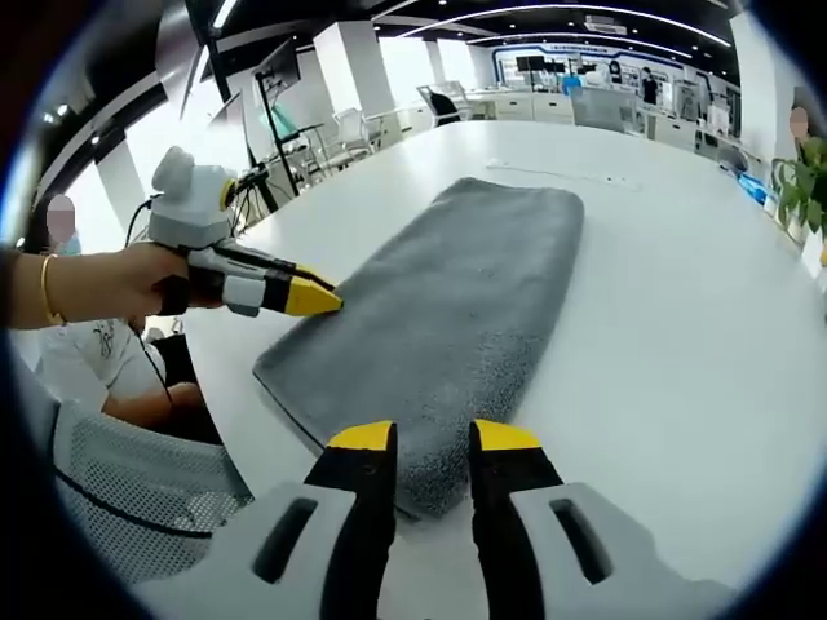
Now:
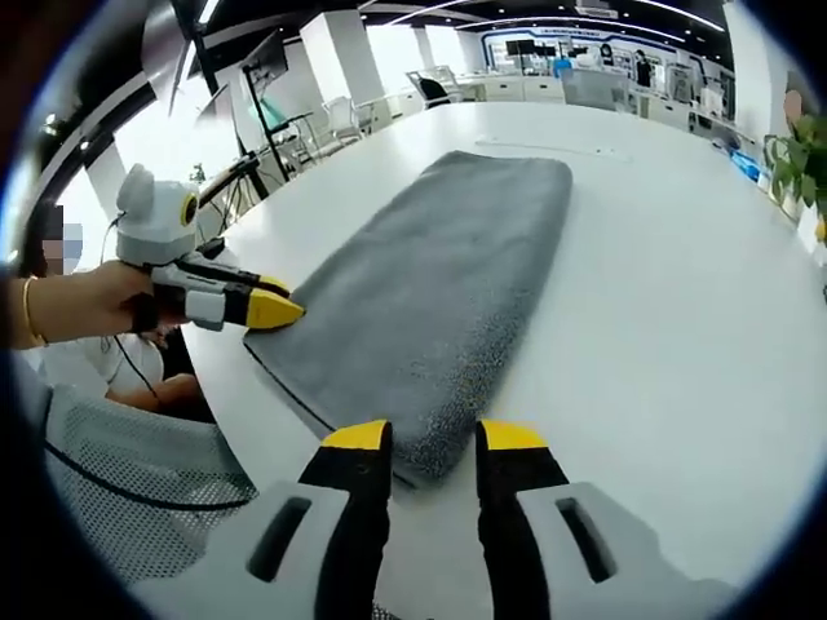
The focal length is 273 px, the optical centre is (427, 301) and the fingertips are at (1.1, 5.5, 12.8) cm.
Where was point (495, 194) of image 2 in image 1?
[508, 227]
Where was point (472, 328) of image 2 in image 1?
[482, 375]
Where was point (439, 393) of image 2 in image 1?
[449, 437]
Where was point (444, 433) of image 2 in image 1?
[452, 475]
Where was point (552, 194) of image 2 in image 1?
[564, 229]
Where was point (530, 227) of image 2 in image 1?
[543, 264]
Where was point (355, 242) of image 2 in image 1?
[366, 271]
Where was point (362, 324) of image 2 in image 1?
[372, 361]
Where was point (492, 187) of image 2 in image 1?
[505, 220]
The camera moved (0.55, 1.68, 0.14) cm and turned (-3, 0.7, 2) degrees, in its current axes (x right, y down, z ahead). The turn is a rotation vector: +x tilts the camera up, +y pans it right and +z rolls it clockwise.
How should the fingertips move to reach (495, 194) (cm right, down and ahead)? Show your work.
Same point in image 1: (508, 227)
Lens distortion: too large to triangulate
Depth by eye ~ 26.3 cm
Right of the camera ~ 7.1 cm
Down from the camera ~ -11.2 cm
From the fingertips = (right, down, depth) - fingertips = (7.1, -11.2, 26.3) - (1.1, 5.5, 12.8) = (6.0, -16.7, 13.5) cm
If I closed now, would that point be between the fingertips? no
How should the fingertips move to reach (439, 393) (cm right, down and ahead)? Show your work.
Same point in image 1: (449, 437)
Lens distortion: too large to triangulate
Depth by eye ~ 13.8 cm
Right of the camera ~ 0.7 cm
Down from the camera ~ 4.8 cm
From the fingertips = (right, down, depth) - fingertips = (0.7, 4.8, 13.8) - (1.1, 5.5, 12.8) = (-0.4, -0.7, 1.0) cm
If I closed now, would that point be between the fingertips? maybe
